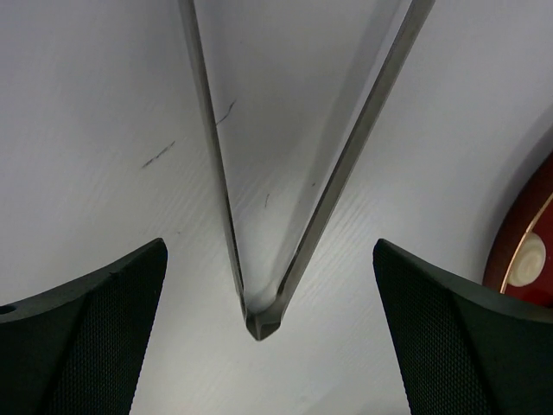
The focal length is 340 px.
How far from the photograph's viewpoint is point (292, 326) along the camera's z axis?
0.762 feet

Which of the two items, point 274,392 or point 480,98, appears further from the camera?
point 274,392

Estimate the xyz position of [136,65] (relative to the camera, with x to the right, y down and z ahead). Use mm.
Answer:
(-70, -71, 167)

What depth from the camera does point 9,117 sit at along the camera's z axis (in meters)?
0.17

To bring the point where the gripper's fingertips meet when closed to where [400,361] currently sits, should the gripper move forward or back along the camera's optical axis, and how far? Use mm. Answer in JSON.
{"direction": "back", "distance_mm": 27}

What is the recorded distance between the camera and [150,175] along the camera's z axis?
7.36 inches

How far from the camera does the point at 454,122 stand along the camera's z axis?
19.2 cm

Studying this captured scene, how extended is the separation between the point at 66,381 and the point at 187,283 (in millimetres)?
136

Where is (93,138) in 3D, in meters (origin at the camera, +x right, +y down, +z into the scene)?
(-0.097, -0.037, 0.177)

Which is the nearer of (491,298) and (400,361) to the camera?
(491,298)

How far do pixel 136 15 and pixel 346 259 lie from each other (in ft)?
0.58

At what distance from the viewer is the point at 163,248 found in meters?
0.15

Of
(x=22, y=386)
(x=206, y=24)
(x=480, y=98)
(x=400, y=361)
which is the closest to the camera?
(x=22, y=386)

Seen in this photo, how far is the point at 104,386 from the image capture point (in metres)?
0.10

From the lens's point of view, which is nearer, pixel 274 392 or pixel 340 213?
pixel 340 213

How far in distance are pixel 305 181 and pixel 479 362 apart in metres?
0.13

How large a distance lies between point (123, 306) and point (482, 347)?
99mm

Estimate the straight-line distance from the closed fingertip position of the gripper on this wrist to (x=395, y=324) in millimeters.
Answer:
58

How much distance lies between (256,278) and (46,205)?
0.13 m

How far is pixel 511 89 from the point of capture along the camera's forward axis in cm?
18.8

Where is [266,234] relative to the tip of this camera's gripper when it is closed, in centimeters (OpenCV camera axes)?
(-0.3, -0.3, 5.7)

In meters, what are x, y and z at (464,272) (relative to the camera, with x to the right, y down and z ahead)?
(0.127, 0.043, 0.229)

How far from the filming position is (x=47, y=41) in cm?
16.0

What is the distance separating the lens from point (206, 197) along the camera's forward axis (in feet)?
0.64

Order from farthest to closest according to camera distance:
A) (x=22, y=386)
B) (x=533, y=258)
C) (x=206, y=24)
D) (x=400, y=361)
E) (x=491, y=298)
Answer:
(x=533, y=258)
(x=206, y=24)
(x=400, y=361)
(x=491, y=298)
(x=22, y=386)

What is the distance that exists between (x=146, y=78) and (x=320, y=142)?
9.7 centimetres

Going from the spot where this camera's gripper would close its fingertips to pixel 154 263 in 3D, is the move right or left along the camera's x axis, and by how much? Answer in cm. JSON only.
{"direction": "left", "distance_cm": 4.5}
